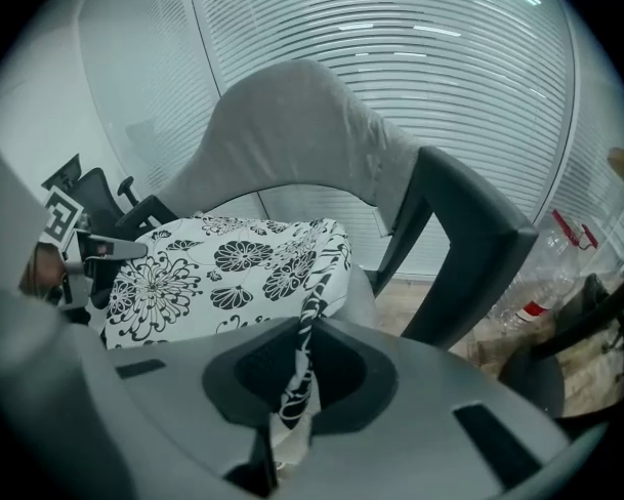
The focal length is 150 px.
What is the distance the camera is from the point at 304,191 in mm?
494

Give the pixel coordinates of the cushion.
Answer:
(212,268)

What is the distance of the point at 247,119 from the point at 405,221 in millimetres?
363

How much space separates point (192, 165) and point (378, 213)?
408mm

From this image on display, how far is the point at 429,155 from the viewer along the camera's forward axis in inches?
3.28

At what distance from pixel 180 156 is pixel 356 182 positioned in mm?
786

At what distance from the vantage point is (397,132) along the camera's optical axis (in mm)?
130

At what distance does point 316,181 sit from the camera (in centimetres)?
30.5

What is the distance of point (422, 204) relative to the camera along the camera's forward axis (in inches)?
4.45

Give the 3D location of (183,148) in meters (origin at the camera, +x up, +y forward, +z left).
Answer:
(0.439, 0.476, 0.554)

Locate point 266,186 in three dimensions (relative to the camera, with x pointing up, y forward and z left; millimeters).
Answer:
(152, 349, 109)

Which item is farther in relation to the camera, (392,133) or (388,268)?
(388,268)

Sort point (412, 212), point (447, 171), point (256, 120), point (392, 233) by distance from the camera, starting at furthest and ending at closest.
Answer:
1. point (256, 120)
2. point (392, 233)
3. point (412, 212)
4. point (447, 171)

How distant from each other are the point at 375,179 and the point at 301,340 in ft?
0.661

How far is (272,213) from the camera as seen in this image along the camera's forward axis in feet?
1.937

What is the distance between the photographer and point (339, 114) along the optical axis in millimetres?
192

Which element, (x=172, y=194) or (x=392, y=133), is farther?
(x=172, y=194)

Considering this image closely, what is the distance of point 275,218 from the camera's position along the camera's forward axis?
0.602m
